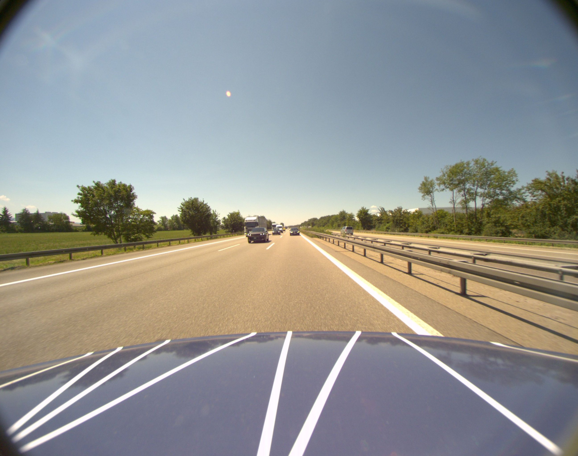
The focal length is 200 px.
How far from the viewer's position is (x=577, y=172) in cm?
1847

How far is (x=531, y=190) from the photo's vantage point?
22420 mm

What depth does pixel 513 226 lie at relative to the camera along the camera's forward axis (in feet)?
84.6

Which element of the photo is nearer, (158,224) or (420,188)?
(158,224)

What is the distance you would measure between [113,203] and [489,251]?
32744 millimetres

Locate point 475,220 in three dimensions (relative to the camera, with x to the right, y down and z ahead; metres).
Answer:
(26.77, -1.47, 29.37)

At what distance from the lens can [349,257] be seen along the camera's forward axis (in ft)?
34.9

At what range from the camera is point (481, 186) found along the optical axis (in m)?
29.5

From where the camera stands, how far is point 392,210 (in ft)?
160

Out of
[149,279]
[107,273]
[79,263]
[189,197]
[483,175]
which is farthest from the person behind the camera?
[189,197]

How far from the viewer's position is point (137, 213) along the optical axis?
25.1 meters

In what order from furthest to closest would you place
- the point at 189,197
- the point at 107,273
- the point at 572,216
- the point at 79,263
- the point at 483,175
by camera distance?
1. the point at 189,197
2. the point at 483,175
3. the point at 572,216
4. the point at 79,263
5. the point at 107,273

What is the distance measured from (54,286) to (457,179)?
133 ft

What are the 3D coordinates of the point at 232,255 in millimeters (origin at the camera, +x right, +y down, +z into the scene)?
(-3668, 1586, 12935)

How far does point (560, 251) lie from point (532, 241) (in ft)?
16.0

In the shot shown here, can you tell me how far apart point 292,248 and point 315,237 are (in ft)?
42.7

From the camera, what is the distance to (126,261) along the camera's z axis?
37.5ft

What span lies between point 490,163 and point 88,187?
4905 centimetres

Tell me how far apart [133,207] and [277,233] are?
2571cm

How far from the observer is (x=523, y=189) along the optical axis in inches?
918

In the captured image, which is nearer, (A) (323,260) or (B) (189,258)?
(A) (323,260)

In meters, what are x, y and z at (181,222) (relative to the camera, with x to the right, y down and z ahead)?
(-20.43, -1.48, 38.30)

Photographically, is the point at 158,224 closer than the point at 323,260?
No
